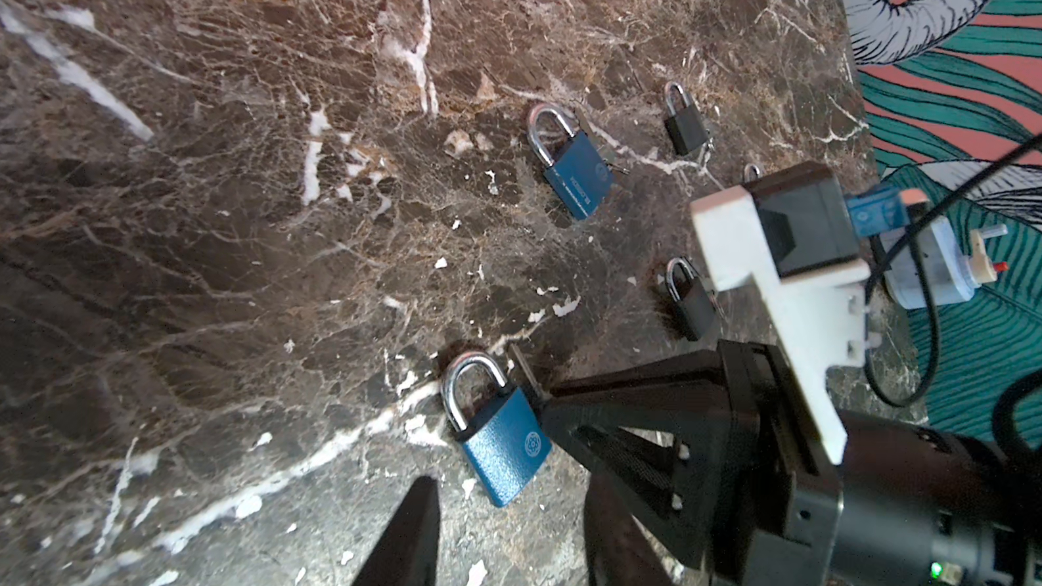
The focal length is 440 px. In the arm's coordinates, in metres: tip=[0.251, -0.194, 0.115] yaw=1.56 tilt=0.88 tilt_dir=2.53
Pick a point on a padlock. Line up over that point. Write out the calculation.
Padlock: at (502, 440)
Where the gripper would land: (354, 431)
Offset right in the image ≈ 0.061 m
Offset up in the image ≈ -0.007 m
Image right, in the arm's axes = (cos(yaw), sin(yaw)) = (cos(1.56), sin(1.56)) = (0.011, 1.000)
Image up, in the arm's axes = (-sin(yaw), cos(yaw)) = (-1.000, 0.011)
Move = offset right × image right + offset up × image up = 0.061 × (0.011, 1.000) + (-0.007) × (-1.000, 0.011) = (0.008, 0.061) m
Goal = tip + move = (0.251, -0.194) + (0.008, 0.061) = (0.259, -0.133) m
Distance to move = √(0.008² + 0.061²) = 0.062 m
Already lined up (within 0.02 m)? 0.062 ≥ 0.02, so no
